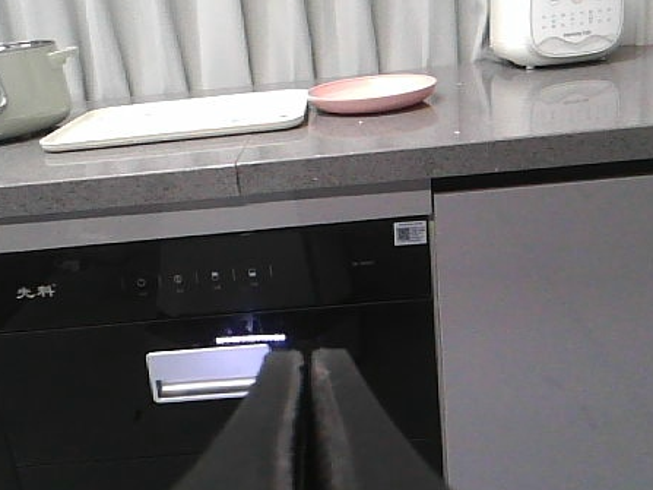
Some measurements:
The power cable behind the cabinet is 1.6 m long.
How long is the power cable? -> 1.6 m
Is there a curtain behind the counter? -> Yes, there is.
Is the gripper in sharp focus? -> No, the dark gripper at the bottom looks blurry.
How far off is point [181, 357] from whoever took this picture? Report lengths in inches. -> Point [181, 357] sits about 36.5 inches away.
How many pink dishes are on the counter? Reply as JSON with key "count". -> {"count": 1}
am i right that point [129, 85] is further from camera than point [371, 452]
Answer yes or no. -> yes
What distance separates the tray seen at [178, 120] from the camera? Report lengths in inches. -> 45.0 inches from the camera.
